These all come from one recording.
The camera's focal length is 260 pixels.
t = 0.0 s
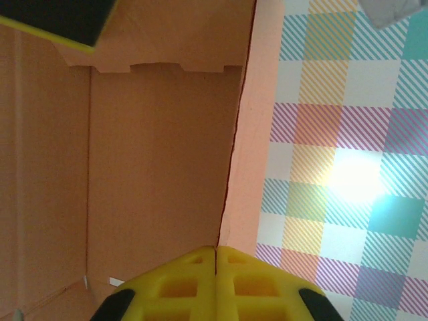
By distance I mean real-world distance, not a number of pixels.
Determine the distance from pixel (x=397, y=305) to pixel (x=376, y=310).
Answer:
Just about 4.5cm.
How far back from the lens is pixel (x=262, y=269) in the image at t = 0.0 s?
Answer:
Maybe 7.2cm.
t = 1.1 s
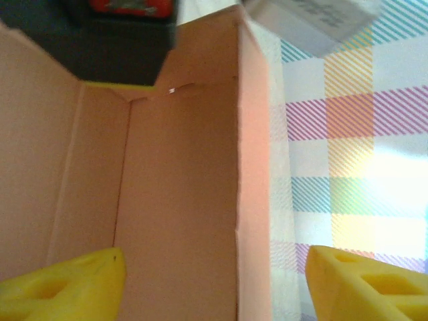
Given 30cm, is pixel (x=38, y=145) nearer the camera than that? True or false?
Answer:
True
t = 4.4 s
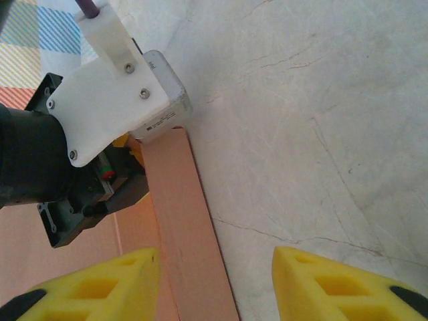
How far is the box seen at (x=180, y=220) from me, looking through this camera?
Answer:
That's 17.4cm.
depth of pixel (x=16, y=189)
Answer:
Its depth is about 13.5cm.
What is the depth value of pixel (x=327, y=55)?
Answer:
I'd estimate 10.7cm.
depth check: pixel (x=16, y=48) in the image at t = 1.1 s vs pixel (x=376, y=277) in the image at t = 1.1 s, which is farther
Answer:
It would be pixel (x=16, y=48) in the image at t = 1.1 s.
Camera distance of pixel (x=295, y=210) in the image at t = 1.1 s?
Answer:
About 64.5cm from the camera.
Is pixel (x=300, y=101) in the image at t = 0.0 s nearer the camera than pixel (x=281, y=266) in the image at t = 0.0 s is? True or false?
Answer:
True
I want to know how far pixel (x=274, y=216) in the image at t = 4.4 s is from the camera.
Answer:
That's 13.6cm.
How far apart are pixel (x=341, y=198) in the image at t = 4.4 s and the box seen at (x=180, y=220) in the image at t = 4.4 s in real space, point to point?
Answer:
My estimate is 10.2cm.
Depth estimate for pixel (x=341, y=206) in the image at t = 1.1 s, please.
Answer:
59.2cm, roughly.
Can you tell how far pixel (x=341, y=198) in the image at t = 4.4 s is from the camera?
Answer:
I'd say 10.6cm.
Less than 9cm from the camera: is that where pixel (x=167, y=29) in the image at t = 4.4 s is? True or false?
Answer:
False
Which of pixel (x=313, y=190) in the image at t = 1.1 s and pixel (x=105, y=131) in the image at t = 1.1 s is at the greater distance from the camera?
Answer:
Pixel (x=313, y=190) in the image at t = 1.1 s is deeper.
